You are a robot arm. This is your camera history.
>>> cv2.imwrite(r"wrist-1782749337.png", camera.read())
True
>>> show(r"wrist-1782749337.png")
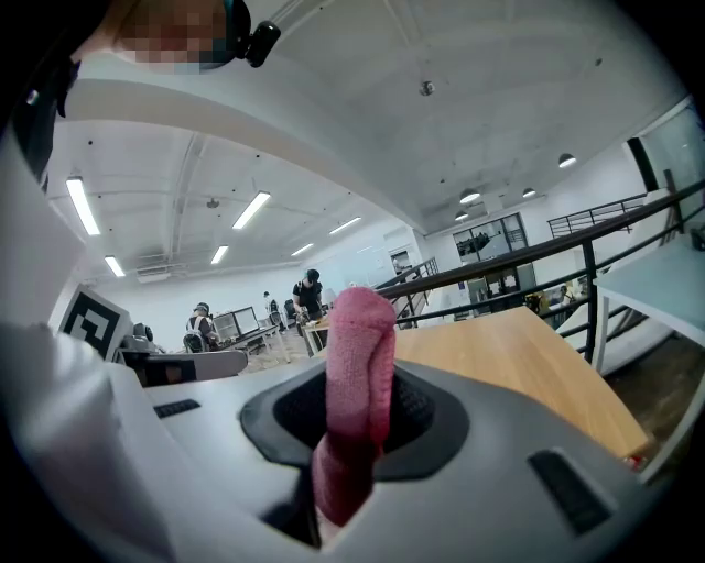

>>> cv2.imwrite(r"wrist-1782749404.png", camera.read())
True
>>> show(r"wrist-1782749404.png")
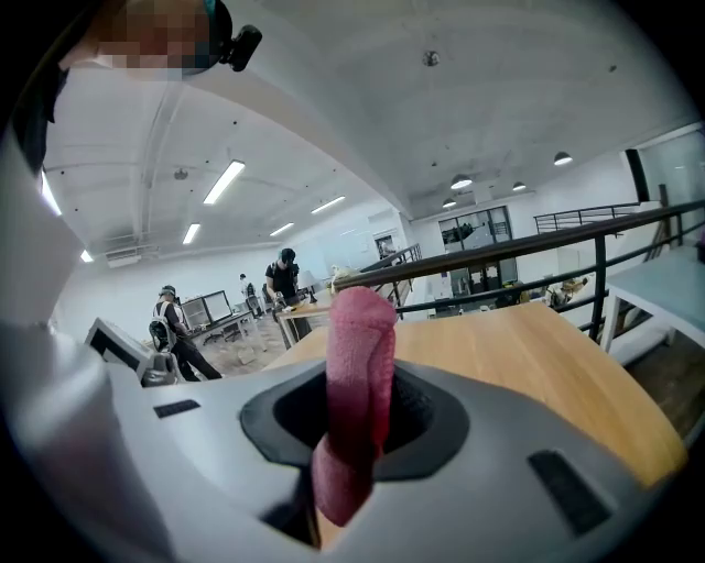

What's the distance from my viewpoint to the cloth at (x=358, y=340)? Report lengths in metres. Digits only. 0.08
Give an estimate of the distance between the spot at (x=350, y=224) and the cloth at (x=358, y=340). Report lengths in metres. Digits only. 5.81
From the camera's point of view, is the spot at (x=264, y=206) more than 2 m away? Yes.
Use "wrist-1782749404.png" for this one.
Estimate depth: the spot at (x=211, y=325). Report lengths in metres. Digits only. 1.93
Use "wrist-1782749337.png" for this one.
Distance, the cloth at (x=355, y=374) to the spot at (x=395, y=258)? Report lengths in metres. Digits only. 5.64
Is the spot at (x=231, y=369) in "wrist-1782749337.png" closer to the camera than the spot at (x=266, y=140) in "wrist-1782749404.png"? Yes.
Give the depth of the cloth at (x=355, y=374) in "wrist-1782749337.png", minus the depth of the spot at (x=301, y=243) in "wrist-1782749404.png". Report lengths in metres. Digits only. -6.06
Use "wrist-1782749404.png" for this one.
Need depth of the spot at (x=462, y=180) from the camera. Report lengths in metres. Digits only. 3.08
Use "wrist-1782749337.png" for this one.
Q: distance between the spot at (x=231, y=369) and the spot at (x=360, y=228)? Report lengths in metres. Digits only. 6.03
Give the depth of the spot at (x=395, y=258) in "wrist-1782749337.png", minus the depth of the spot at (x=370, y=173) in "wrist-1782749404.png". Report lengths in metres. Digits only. 3.52
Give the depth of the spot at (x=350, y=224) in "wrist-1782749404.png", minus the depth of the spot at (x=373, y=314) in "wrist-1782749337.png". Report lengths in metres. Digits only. 5.52
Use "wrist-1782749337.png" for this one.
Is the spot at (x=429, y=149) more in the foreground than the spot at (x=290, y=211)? Yes.
